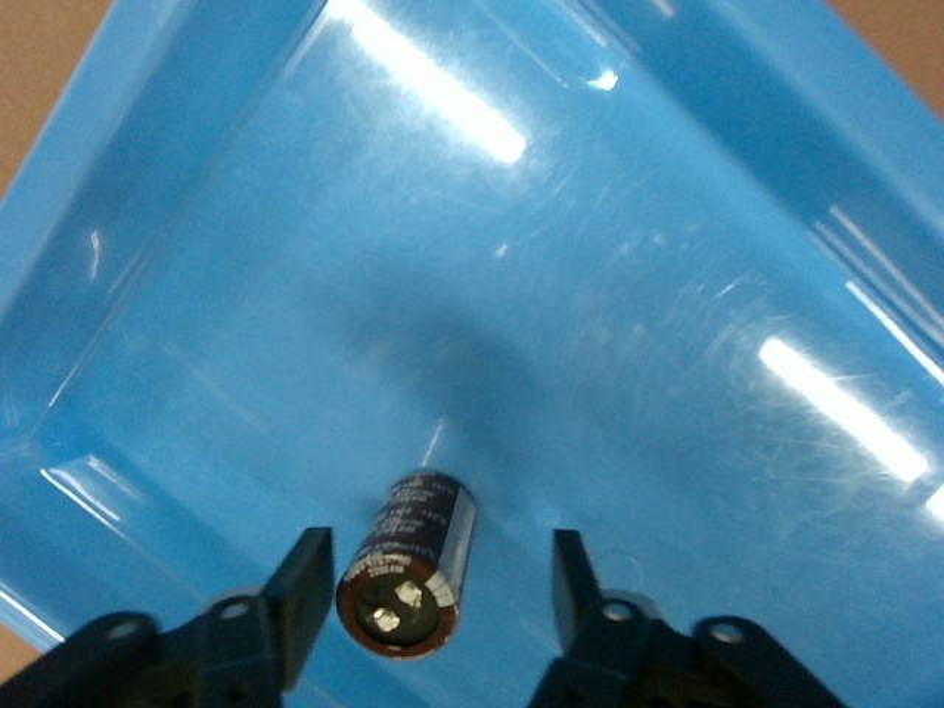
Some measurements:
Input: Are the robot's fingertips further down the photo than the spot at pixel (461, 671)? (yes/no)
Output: No.
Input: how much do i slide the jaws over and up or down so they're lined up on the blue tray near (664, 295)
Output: Move the gripper 2.4 in right and 3.2 in up.
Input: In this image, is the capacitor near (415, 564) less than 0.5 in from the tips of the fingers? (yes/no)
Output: No
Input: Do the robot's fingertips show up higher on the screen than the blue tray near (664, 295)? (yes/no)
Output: No.
